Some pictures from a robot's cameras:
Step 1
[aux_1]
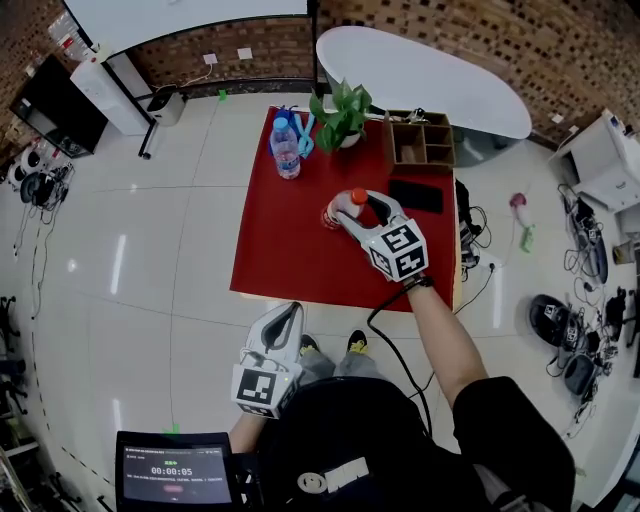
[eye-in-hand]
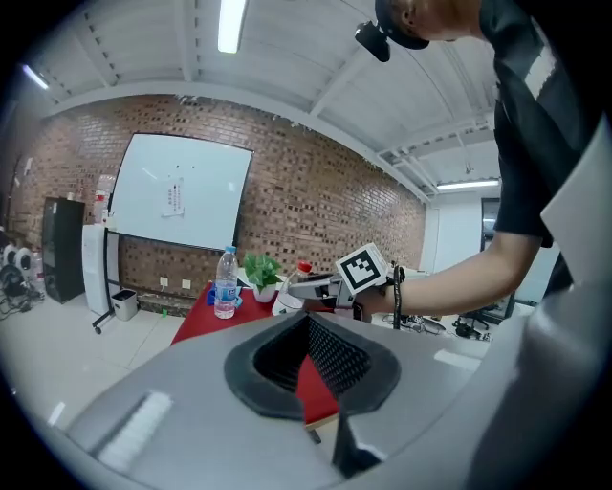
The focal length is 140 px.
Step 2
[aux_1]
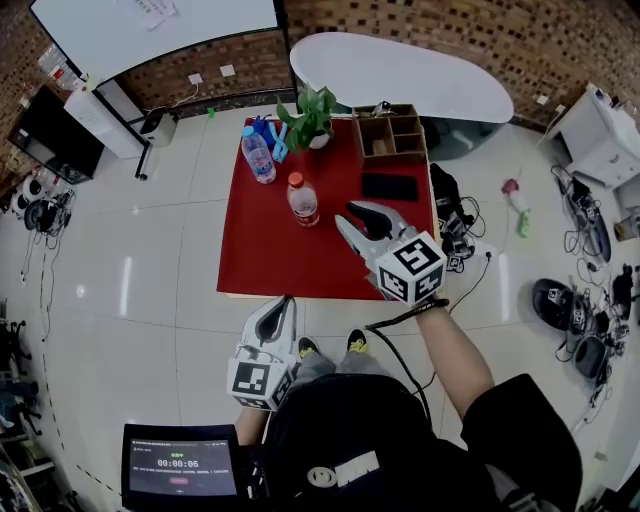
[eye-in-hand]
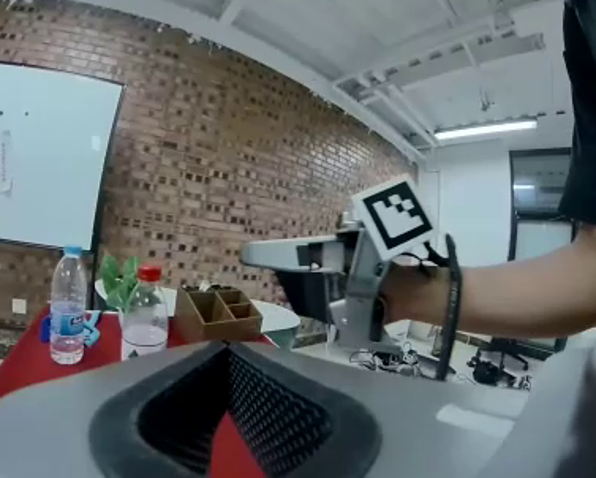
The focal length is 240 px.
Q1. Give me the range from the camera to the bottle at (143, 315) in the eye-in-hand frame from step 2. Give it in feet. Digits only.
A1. 0.9

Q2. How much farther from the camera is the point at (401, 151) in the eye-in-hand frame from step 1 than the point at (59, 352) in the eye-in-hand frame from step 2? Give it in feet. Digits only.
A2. 5.5

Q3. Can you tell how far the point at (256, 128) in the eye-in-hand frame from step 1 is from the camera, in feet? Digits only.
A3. 4.5

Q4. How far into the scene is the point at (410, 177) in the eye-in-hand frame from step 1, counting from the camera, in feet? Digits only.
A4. 9.0

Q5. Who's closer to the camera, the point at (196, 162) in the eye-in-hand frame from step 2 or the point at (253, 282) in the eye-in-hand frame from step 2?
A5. point at (196, 162) in the eye-in-hand frame from step 2

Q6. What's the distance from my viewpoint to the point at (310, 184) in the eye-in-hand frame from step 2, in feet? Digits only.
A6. 7.3

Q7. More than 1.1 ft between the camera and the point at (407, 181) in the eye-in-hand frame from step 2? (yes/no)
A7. no

